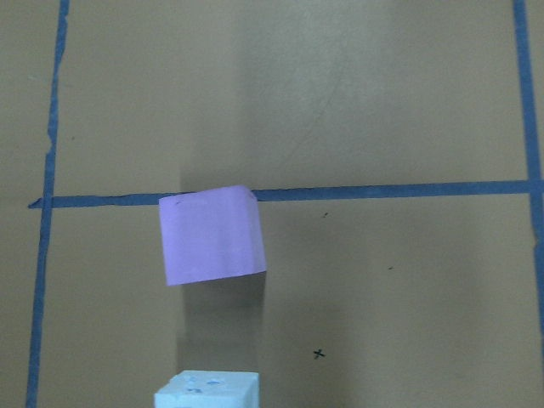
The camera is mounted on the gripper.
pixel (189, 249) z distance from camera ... 26.1 centimetres.
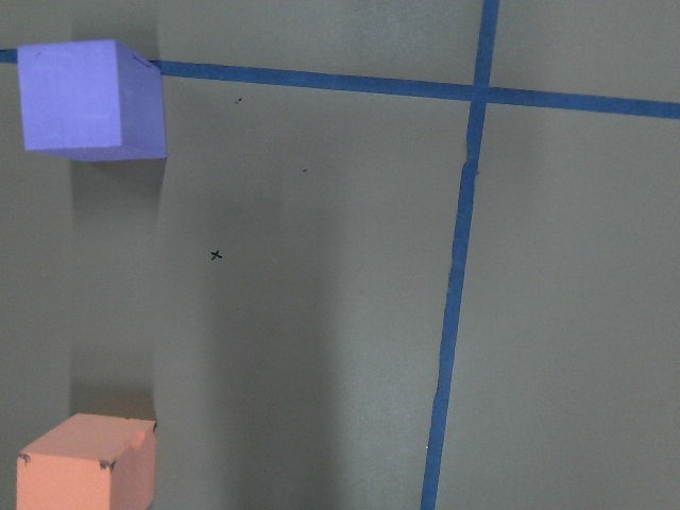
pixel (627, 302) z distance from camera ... 32.2 centimetres.
